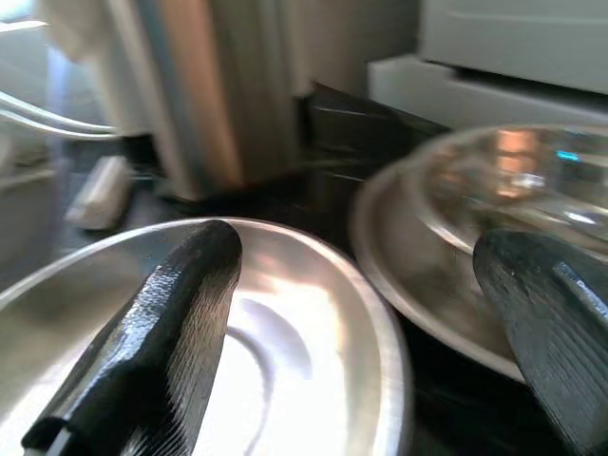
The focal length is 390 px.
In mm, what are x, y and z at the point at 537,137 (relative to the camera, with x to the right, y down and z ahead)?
(120, -44, 192)

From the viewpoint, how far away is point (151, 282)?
6.8 centimetres

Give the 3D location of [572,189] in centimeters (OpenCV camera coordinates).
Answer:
(13.1, -1.6, 18.2)

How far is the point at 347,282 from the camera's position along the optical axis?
15.9 cm

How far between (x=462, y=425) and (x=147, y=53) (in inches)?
10.19

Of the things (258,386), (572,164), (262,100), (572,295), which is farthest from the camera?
(262,100)

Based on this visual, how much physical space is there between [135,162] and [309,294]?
0.255 meters

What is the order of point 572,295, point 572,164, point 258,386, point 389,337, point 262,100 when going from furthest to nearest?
point 262,100 → point 572,164 → point 258,386 → point 389,337 → point 572,295

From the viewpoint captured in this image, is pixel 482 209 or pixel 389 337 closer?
pixel 389 337

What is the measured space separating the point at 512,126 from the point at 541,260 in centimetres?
14.6

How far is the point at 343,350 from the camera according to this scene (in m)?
0.145

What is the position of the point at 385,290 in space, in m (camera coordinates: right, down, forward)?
(0.033, 0.026, 0.148)

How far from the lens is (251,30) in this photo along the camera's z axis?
245 mm

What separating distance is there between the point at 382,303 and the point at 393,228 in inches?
2.16

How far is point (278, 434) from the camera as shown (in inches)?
5.43

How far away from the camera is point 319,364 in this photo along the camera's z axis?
149 millimetres

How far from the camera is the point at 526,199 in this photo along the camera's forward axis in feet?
0.615

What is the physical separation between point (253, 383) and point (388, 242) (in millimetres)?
87

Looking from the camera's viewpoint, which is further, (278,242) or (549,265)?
(278,242)

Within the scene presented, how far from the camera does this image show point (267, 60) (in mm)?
259

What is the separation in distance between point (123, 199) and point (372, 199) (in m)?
0.209

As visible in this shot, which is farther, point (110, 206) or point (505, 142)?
point (110, 206)

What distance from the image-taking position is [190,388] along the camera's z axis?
0.067 meters
